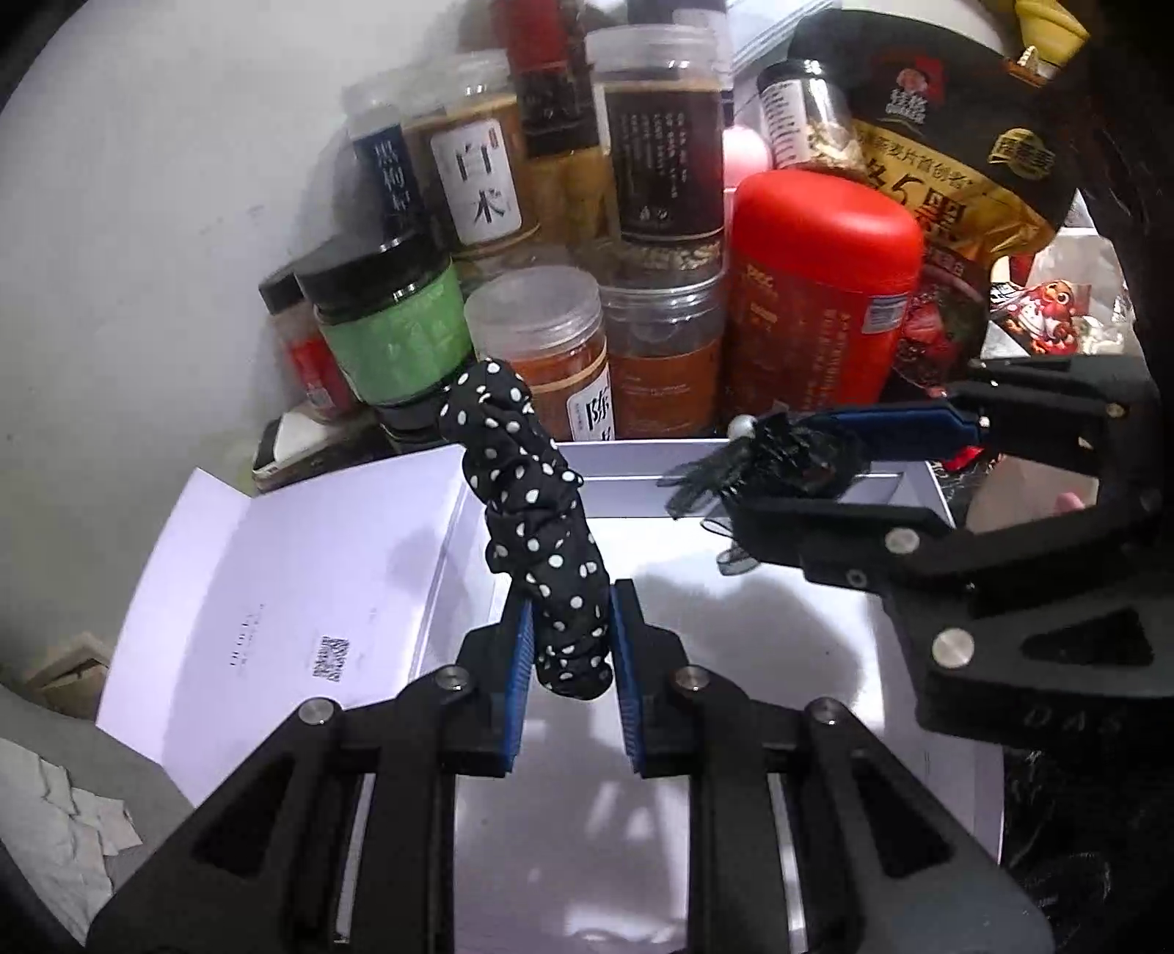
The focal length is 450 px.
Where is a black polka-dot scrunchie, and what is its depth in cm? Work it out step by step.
Position in the image: (540, 538)
Endpoints: (487, 547), (582, 513)
Size in the image = √((582 − 487)² + (547 − 513)²) = 101 px
True size ≈ 2.6 cm
Depth = focal length × true size ÷ size in the image = 450 × 2.6 ÷ 101 = 11.6 cm
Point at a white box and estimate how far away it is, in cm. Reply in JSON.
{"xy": [572, 853], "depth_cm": 13.7}
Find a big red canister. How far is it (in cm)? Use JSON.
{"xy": [825, 256], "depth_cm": 15.0}
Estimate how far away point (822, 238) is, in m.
0.147
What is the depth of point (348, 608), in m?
0.172
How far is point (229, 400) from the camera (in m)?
0.281
